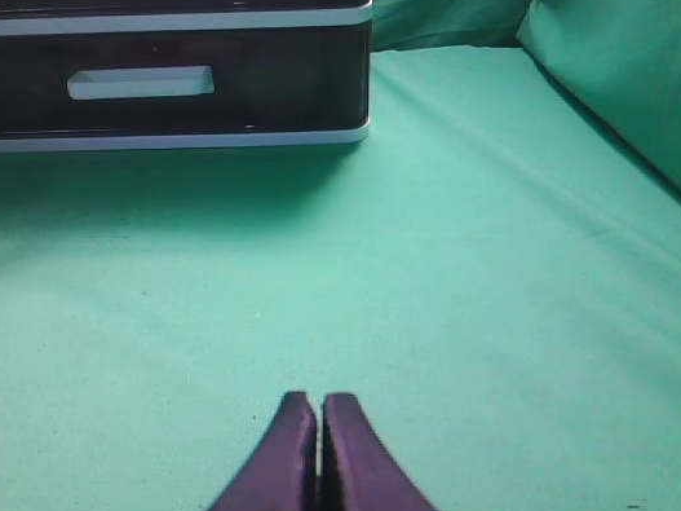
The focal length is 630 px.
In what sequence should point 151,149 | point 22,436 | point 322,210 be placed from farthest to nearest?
point 151,149 > point 322,210 > point 22,436

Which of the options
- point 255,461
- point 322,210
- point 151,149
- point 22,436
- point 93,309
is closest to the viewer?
point 255,461

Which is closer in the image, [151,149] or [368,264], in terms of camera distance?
[368,264]

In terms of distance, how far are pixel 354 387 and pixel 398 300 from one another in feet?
0.222

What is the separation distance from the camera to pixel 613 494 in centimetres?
26.4

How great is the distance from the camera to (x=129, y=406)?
30.2 centimetres

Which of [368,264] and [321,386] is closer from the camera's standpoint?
[321,386]

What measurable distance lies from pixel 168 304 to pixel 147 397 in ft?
0.220

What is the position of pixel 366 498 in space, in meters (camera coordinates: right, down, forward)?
(0.003, 0.030, 0.080)

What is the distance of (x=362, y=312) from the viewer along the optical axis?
1.152 ft

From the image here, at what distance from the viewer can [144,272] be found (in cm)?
38.4

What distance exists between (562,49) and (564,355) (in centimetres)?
35.8

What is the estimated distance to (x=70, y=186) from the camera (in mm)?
469

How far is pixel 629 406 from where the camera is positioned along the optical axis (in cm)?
29.8

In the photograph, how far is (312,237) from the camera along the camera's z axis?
0.409 metres

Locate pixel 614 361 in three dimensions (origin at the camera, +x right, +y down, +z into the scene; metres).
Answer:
(0.134, 0.052, 0.319)

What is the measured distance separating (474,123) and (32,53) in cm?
34.8

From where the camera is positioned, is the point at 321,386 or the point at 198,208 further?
the point at 198,208

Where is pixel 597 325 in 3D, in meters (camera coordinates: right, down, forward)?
(0.135, 0.037, 0.340)

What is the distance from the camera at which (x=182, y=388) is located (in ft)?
1.019

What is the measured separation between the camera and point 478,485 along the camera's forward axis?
0.877 ft

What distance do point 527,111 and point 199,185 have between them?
0.283 meters

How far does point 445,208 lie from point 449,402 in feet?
0.540
